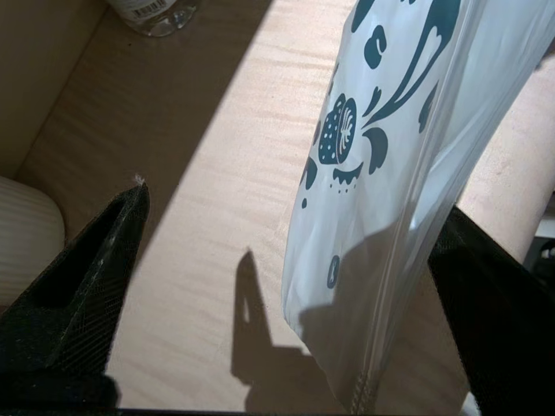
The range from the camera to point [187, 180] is 0.259 metres.
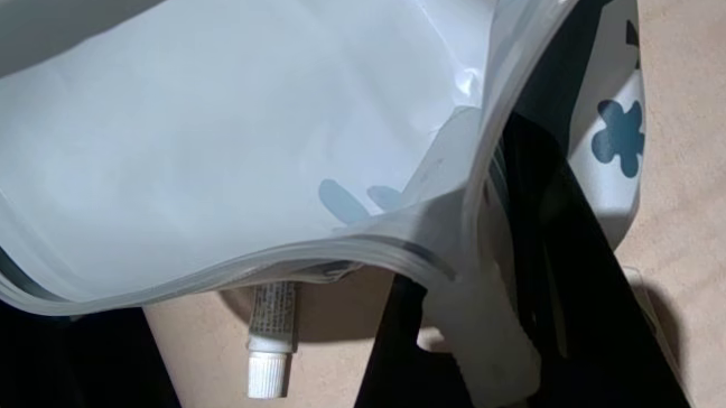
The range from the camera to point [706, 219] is 0.190 metres.
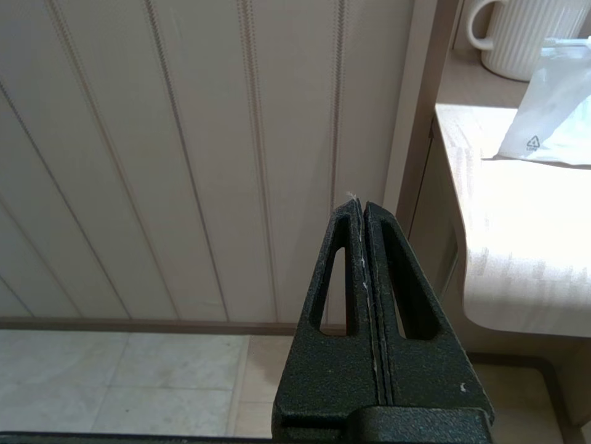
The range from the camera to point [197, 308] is 1.047 metres.
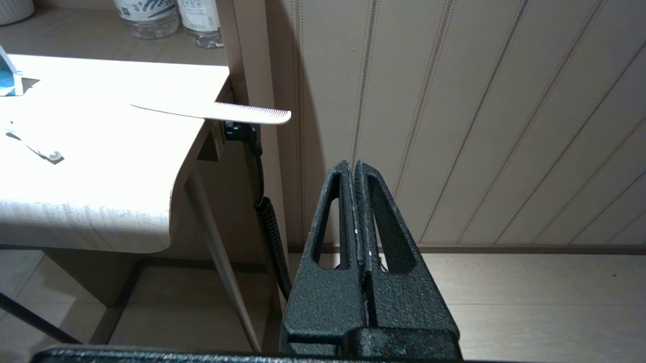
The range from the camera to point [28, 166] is 0.294 metres.
